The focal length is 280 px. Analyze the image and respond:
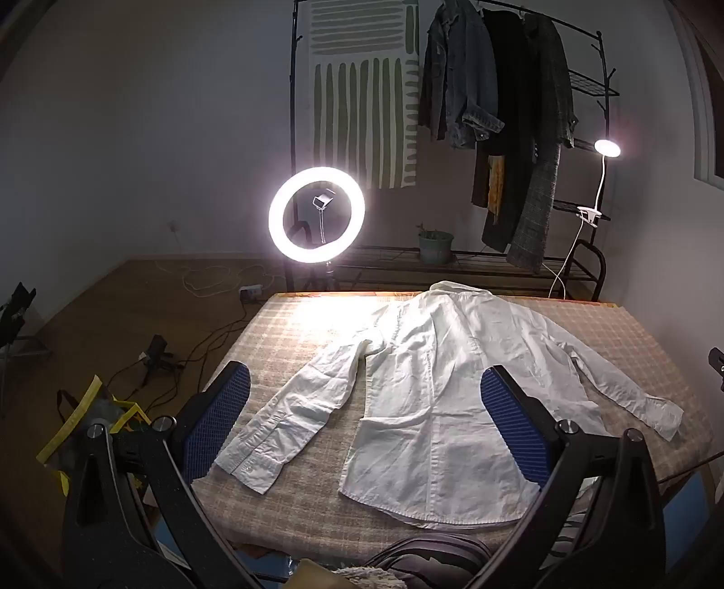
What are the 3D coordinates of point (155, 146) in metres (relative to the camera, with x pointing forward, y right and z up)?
(1.614, -1.701, 1.171)

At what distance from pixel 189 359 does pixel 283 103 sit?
1.562 metres

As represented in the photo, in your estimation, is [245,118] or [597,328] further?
[245,118]

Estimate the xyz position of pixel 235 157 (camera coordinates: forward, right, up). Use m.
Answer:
(1.638, -0.877, 0.905)

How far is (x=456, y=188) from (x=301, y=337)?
4.533 ft

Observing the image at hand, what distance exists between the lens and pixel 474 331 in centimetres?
61.1

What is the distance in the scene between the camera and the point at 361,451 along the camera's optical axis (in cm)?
36.3

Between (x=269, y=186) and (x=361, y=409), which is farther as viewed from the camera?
(x=269, y=186)

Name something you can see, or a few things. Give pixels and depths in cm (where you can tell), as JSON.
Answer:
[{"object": "clip lamp", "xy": [607, 150]}, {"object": "lit ring light", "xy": [317, 215]}, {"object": "white long-sleeved shirt", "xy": [430, 399], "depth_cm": 44.9}, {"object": "checked table", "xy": [294, 345], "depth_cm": 63.6}, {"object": "yellow bag", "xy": [74, 426]}]

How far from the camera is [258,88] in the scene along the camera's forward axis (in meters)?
1.383

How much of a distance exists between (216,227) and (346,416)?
1.961m

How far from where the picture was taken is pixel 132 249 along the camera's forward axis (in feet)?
6.869

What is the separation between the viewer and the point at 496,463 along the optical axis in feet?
1.036

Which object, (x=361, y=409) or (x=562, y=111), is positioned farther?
(x=562, y=111)

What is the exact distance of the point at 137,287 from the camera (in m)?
1.708

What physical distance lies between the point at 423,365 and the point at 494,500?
0.298 m

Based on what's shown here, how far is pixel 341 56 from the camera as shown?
0.897m

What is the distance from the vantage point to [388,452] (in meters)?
0.358
